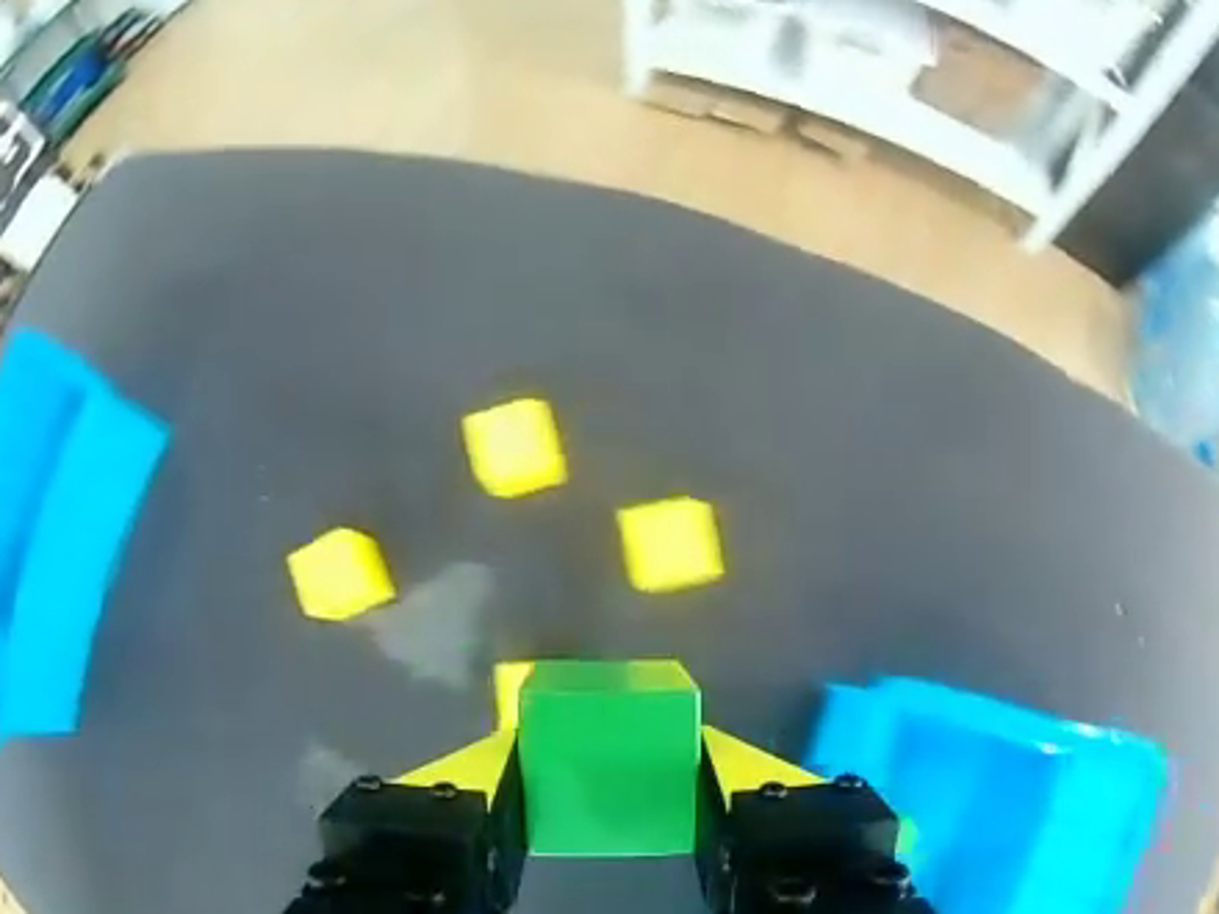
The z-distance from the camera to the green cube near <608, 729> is ten centimetres.
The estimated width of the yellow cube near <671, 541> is four centimetres.
